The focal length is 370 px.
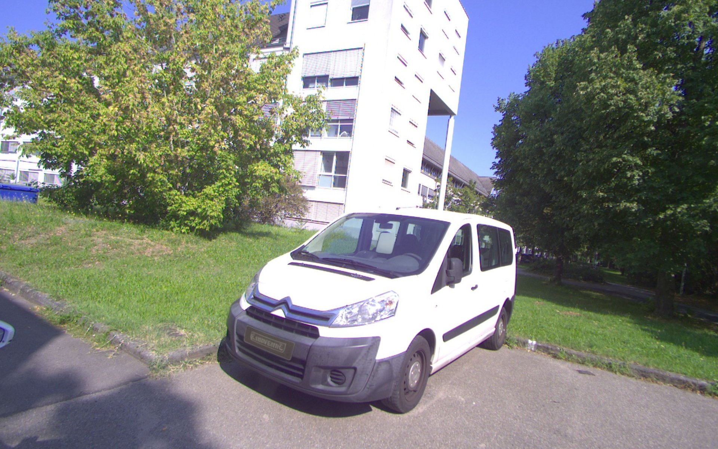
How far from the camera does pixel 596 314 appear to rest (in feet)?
32.1

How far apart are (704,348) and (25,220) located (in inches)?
557

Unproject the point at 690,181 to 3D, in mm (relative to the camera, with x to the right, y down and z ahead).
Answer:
(8124, -1261, 9095)

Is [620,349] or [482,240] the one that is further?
[620,349]

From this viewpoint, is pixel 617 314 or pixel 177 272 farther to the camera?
pixel 617 314

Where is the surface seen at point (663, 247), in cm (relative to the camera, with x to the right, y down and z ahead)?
(808, 33, 985)

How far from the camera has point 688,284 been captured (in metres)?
24.7

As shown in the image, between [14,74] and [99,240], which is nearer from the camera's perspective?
[99,240]

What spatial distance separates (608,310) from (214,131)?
1228cm

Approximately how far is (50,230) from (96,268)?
2602 millimetres

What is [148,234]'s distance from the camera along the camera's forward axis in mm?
9373

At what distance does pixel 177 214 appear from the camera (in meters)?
10.3

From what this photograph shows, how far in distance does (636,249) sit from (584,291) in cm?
757

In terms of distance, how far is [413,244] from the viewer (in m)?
4.84

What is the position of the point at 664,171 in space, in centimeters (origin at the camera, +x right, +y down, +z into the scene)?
(769, -153, 933)

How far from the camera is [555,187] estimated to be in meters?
12.9

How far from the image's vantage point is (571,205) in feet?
43.3

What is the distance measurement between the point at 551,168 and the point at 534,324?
23.8 feet

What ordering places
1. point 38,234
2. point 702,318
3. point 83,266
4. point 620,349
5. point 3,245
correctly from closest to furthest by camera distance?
point 620,349 < point 83,266 < point 3,245 < point 38,234 < point 702,318

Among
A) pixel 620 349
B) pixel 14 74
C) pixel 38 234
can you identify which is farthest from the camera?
pixel 14 74

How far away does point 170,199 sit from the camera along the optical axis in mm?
9764

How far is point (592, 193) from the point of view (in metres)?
10.2

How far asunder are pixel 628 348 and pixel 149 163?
9.81 meters
